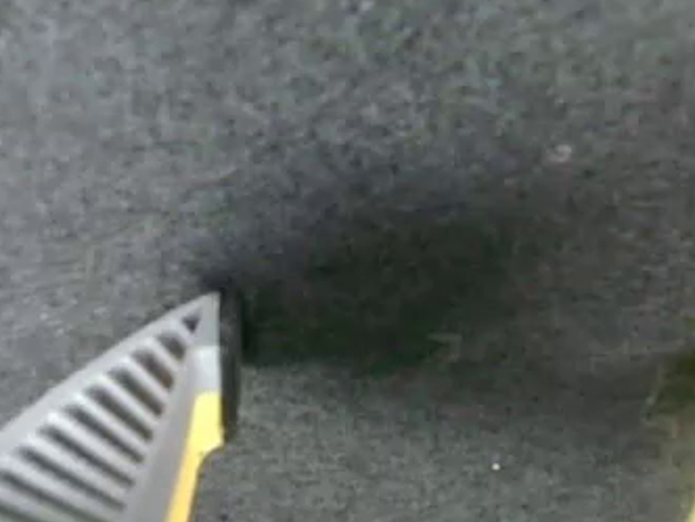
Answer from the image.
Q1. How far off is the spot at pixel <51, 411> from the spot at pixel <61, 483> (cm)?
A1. approximately 1.0 cm

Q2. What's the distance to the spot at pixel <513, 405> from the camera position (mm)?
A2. approximately 145 mm

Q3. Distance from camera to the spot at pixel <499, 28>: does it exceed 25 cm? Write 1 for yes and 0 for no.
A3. 0

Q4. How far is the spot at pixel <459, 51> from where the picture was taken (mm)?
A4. approximately 105 mm

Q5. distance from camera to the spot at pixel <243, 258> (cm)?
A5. approximately 12.8 cm

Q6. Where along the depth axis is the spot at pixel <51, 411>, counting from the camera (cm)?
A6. approximately 10.1 cm

